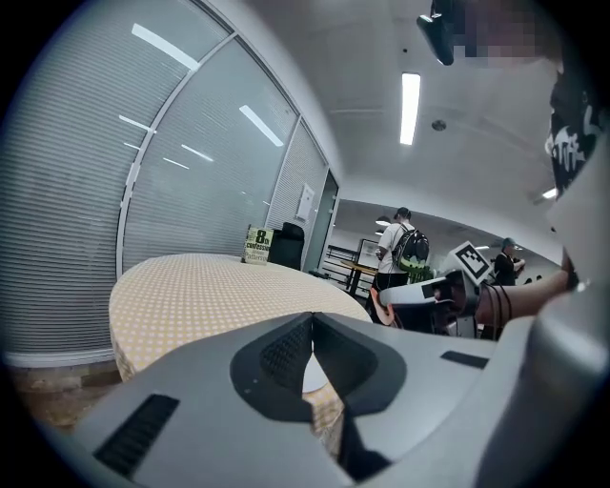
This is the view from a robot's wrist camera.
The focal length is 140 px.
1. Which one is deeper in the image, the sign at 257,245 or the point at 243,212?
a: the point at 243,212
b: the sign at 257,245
a
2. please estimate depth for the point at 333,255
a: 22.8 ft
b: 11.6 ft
b
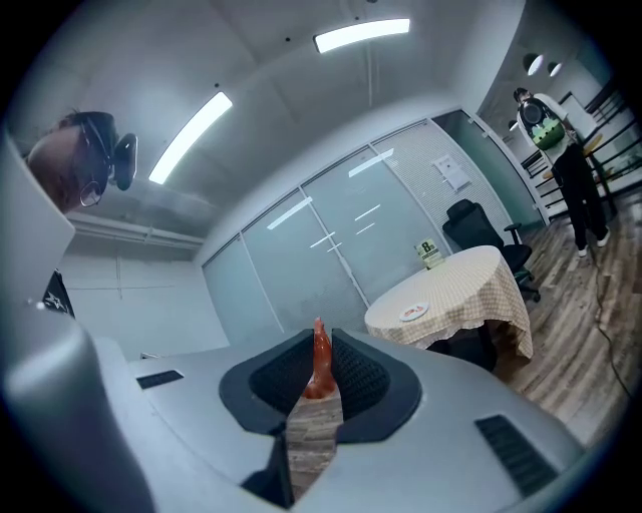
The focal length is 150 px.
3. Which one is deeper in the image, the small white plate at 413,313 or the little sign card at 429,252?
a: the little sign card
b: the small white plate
a
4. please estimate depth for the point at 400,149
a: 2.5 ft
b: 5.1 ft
b
